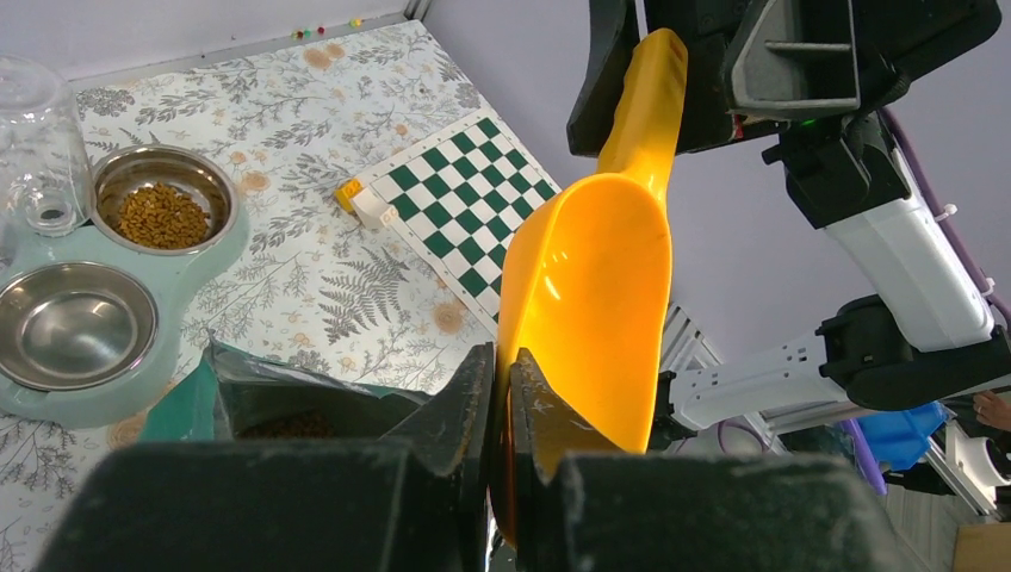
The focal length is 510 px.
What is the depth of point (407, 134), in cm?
81.1
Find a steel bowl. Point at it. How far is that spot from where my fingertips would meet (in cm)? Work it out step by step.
Where the fingertips would meet: pixel (500, 356), depth ≈ 14.9 cm
Steel bowl: pixel (79, 312), depth ≈ 47.6 cm
Ahead = object depth − fingertip depth = 47.6 − 14.9 = 32.7 cm
Right of the fingertips ≈ -40.0 cm
Down from the fingertips ≈ 0.1 cm
Total distance = √(ahead² + right² + down²) = √(32.7² + (-40.0)² + 0.1²) = 51.7 cm
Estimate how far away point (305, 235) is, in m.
0.650
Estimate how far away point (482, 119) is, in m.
0.915
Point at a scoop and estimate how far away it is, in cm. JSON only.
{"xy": [591, 249], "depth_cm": 18.0}
